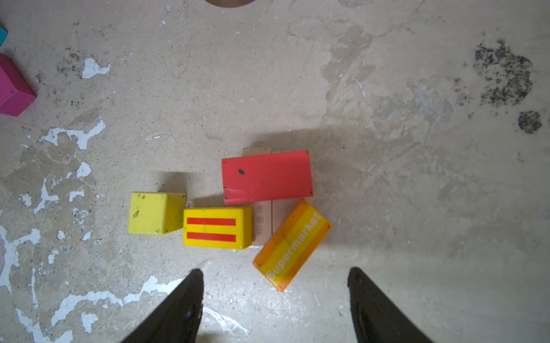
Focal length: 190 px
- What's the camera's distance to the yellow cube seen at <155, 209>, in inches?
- 5.8 in from the camera.
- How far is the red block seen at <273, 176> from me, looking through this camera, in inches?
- 5.2 in, roughly.
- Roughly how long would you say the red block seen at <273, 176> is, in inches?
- Looks like 2.4 in.
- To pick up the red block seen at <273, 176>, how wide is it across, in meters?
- roughly 0.029 m
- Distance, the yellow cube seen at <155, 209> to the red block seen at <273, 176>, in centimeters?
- About 9.4 cm apart.
